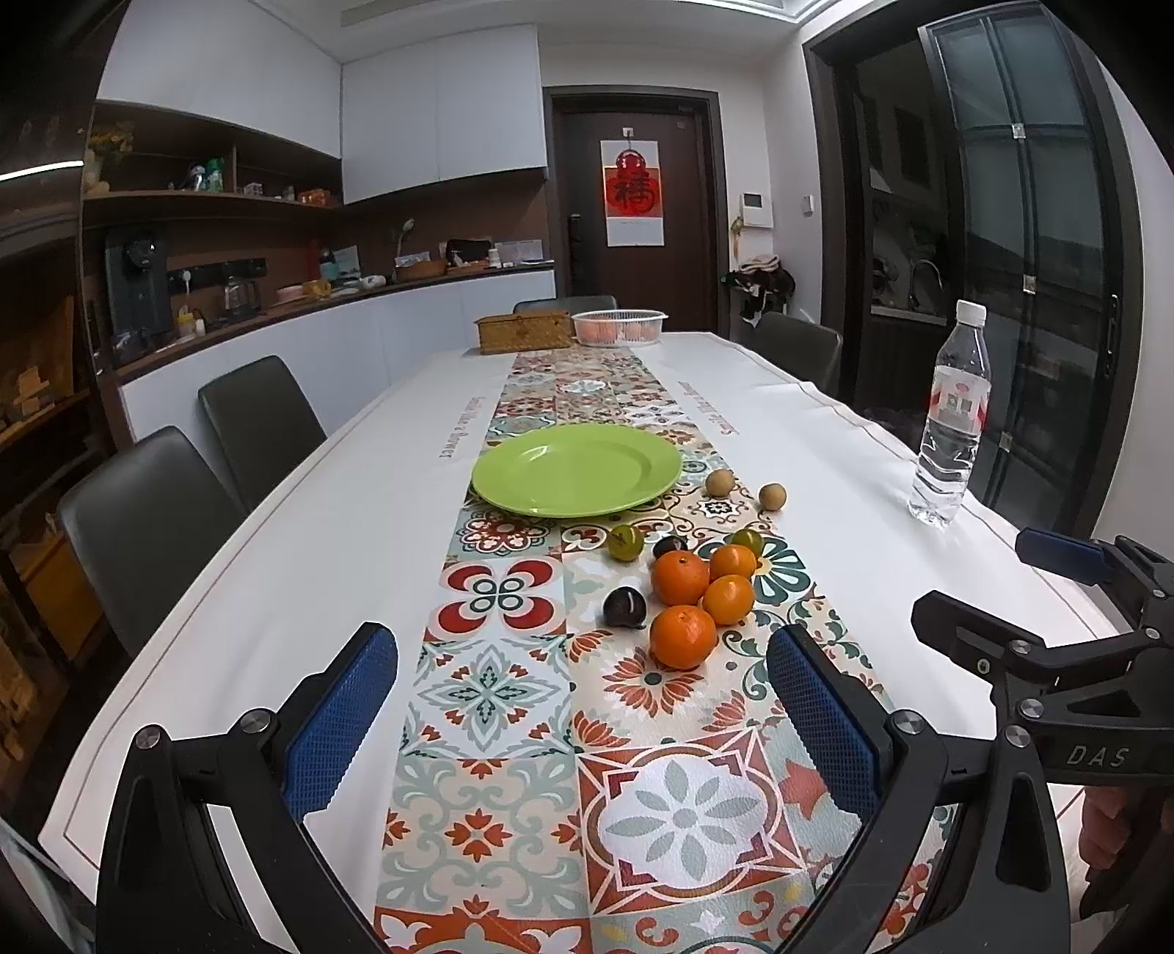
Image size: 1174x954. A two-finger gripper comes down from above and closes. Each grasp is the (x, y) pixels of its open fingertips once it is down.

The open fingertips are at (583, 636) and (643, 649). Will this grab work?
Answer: No

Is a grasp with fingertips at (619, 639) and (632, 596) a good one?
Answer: Yes

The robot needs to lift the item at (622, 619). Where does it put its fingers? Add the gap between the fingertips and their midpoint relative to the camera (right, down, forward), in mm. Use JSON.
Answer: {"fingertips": [[599, 608], [654, 620]], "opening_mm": 39, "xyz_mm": [30, 78, 295]}

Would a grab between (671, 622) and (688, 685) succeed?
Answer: Yes

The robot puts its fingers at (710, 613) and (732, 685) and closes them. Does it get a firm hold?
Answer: No

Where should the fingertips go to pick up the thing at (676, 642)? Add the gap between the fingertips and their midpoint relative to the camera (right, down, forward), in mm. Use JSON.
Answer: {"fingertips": [[624, 663], [734, 636]], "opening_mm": 73, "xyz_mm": [61, 92, 260]}

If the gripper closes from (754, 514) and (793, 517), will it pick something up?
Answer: No

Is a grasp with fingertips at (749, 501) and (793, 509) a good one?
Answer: Yes

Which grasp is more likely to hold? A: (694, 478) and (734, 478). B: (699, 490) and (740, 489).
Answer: B

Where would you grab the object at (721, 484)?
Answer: [[701, 495], [739, 487]]

